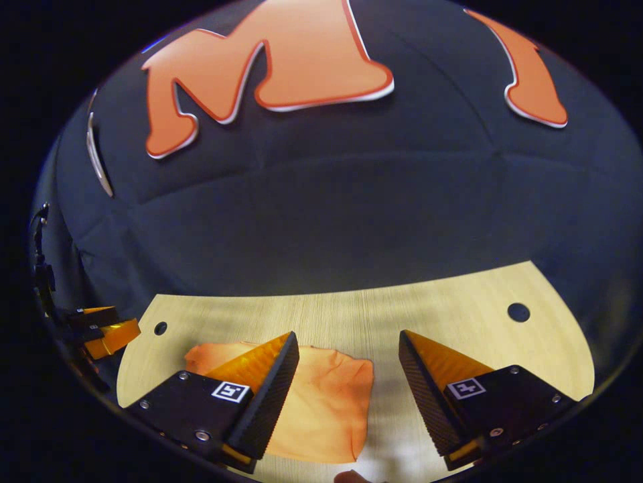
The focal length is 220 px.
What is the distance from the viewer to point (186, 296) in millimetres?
449

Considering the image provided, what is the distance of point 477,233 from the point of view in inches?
11.74

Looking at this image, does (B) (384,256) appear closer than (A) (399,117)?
No

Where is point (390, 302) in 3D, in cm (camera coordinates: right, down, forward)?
(11.7, 11.9, 33.9)

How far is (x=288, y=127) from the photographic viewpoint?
0.751 ft

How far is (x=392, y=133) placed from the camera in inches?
8.73

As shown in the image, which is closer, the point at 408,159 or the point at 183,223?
the point at 408,159

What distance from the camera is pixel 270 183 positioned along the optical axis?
281 mm

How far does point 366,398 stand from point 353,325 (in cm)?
13.9

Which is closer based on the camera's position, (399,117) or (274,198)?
(399,117)

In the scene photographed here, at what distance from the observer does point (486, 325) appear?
9.35 inches

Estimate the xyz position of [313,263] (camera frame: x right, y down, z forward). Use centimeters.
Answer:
(-1.4, 4.4, 36.8)

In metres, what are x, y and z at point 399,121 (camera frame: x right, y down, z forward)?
(0.090, -0.166, 0.210)

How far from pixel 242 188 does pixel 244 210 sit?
41 millimetres

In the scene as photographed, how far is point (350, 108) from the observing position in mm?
207

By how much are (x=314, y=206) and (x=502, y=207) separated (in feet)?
1.018

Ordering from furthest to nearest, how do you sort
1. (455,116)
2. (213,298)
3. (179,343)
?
(213,298)
(179,343)
(455,116)

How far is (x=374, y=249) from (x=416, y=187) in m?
0.131

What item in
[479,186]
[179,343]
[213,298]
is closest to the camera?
[479,186]

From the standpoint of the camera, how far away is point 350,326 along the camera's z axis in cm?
31.6

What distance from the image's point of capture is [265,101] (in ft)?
0.667

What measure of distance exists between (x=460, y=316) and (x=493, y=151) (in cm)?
29.4

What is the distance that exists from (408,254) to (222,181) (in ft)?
1.066
